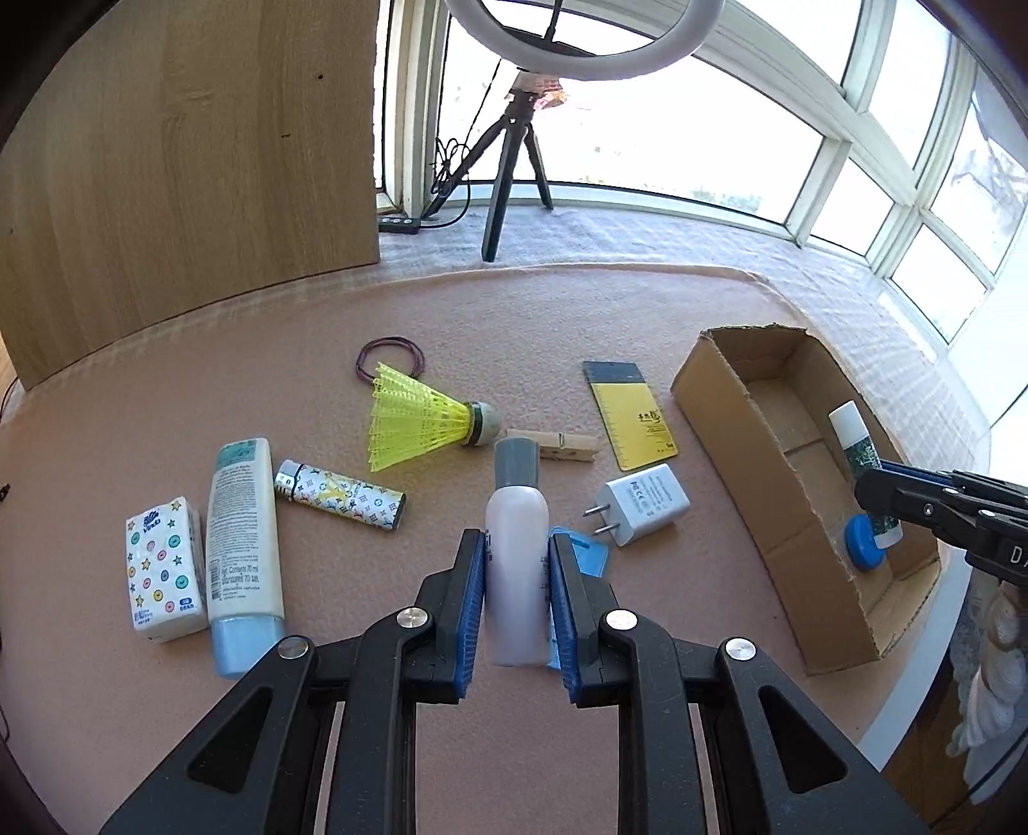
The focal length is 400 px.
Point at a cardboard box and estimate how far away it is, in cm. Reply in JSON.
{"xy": [730, 381], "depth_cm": 23.1}
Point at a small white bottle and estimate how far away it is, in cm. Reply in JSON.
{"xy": [515, 511], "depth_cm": 11.5}
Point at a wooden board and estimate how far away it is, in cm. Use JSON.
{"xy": [237, 187], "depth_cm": 24.1}
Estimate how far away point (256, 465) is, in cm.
19.5
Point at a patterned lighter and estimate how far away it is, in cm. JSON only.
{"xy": [365, 503], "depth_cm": 20.6}
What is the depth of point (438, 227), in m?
0.418
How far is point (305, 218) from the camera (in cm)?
29.6
